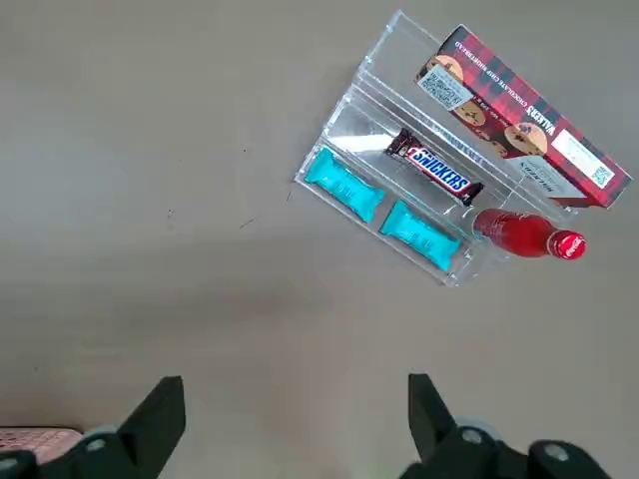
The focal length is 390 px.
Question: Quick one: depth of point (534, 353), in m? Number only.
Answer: 0.663

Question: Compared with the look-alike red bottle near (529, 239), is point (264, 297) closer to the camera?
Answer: no

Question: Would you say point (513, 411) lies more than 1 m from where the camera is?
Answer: no

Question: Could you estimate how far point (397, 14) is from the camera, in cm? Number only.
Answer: 43.1

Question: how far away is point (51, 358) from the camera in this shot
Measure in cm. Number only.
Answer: 65.5

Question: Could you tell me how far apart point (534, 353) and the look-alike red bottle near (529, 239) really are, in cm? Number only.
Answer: 34.4

